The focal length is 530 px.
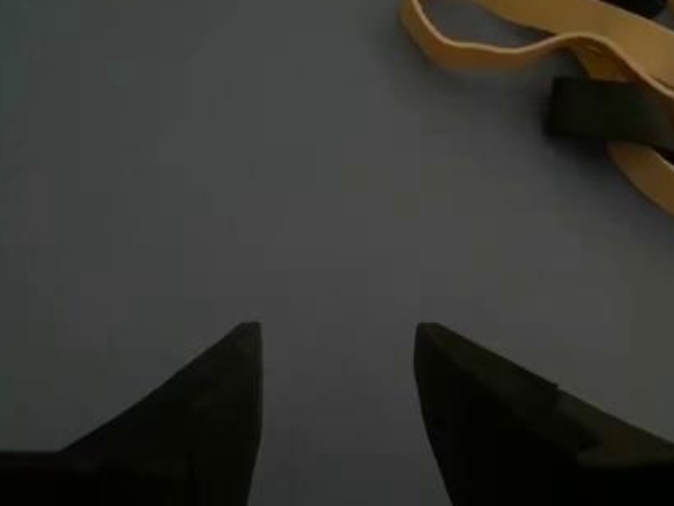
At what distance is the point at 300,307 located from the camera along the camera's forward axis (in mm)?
159

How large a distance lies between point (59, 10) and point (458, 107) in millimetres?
150

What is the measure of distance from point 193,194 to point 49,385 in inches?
2.74

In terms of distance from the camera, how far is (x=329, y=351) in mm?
155

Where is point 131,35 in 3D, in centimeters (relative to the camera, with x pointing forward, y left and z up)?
(18.7, 7.4, 7.9)

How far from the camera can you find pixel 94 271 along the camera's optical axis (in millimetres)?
151

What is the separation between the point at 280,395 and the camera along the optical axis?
5.80 inches

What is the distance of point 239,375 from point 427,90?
0.15m

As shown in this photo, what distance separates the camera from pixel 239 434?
0.08 m

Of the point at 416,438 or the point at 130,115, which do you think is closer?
the point at 416,438

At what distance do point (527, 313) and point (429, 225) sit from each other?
0.04 meters

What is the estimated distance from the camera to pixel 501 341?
16.6cm

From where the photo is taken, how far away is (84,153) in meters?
0.17

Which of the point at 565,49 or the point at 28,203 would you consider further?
the point at 565,49

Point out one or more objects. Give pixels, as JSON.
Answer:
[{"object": "wide flat tan band", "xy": [617, 54]}]

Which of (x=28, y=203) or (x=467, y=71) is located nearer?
(x=28, y=203)

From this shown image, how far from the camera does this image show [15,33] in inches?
7.03

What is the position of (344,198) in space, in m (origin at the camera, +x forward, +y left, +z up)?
(0.176, -0.002, 0.018)
